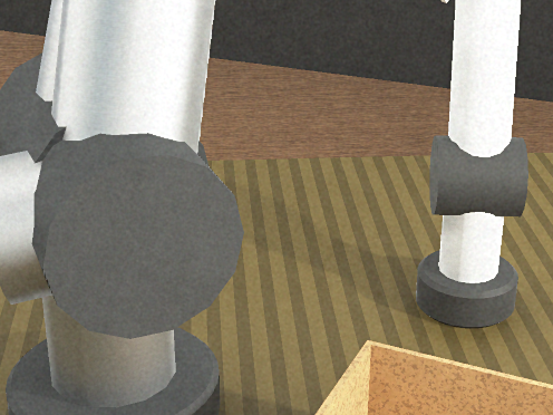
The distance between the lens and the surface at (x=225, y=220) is 57.8 cm.
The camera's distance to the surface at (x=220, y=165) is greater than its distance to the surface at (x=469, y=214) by 32.4 cm.
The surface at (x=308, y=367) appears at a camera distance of 79.4 cm.
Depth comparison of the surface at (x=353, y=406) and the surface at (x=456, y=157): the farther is the surface at (x=456, y=157).
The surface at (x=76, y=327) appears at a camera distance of 66.9 cm.
